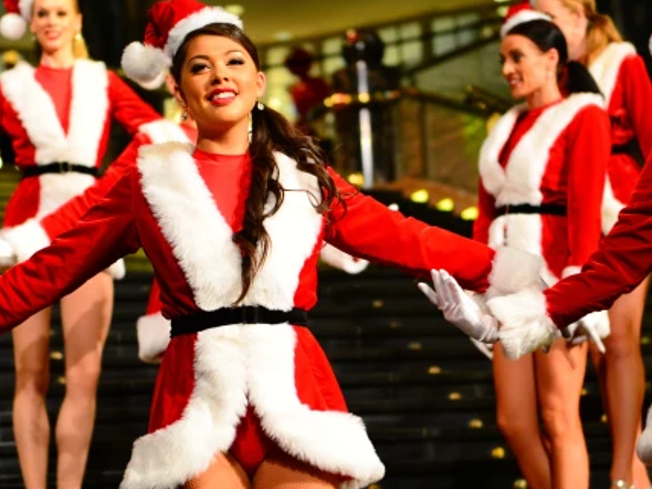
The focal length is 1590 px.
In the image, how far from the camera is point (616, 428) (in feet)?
19.6

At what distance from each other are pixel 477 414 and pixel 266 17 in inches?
657

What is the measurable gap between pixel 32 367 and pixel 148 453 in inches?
103

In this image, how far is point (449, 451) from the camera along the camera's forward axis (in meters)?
6.87

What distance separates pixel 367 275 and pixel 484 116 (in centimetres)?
375

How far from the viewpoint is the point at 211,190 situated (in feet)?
12.1

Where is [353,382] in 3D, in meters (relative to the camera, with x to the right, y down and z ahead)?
(0.13, 0.66, 7.62)

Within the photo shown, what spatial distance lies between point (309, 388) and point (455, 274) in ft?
1.78

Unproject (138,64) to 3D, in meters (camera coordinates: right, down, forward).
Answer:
(-0.47, -0.45, 3.99)

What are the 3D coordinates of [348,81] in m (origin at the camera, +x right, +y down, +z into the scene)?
(0.21, -1.49, 14.62)

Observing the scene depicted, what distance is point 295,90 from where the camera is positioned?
1690cm

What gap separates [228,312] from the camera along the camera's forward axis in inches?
141

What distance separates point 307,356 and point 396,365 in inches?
171

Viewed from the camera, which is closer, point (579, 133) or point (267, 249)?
point (267, 249)

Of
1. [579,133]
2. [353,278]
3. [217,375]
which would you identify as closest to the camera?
[217,375]

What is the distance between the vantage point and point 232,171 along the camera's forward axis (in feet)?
12.2

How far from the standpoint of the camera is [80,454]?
604 centimetres

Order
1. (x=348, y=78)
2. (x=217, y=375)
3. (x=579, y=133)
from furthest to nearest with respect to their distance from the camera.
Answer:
(x=348, y=78) → (x=579, y=133) → (x=217, y=375)

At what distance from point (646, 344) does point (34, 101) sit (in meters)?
3.47

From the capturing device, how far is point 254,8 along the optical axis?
898 inches

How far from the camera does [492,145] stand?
584cm

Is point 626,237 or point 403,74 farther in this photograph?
point 403,74

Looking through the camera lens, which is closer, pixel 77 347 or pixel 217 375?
pixel 217 375
